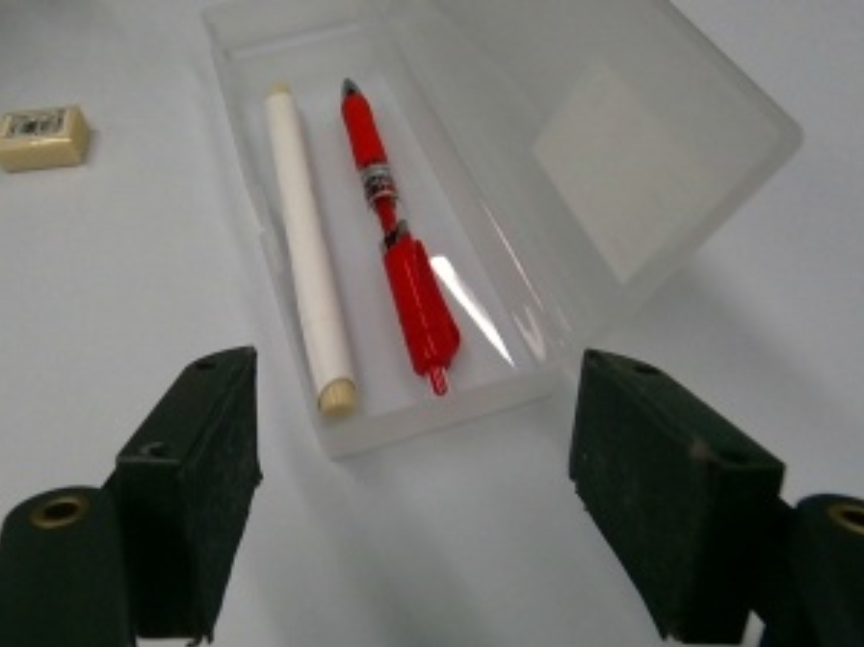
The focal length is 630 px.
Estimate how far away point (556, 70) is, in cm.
17.3
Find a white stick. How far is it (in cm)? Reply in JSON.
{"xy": [307, 246], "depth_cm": 20.1}
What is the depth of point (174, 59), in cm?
27.9
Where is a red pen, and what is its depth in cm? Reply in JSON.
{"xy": [394, 241], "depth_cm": 20.4}
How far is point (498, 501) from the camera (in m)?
0.164
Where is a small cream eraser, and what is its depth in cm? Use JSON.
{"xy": [39, 140], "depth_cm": 24.0}
